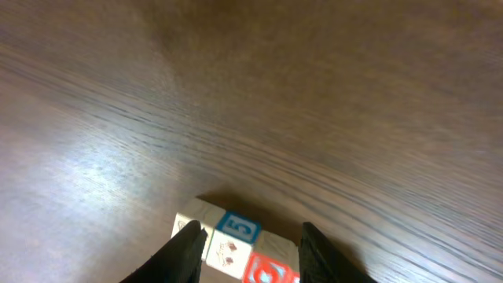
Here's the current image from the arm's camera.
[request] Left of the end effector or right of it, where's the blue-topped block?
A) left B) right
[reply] A)
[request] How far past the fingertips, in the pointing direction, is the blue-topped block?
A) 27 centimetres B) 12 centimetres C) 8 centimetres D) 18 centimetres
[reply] C)
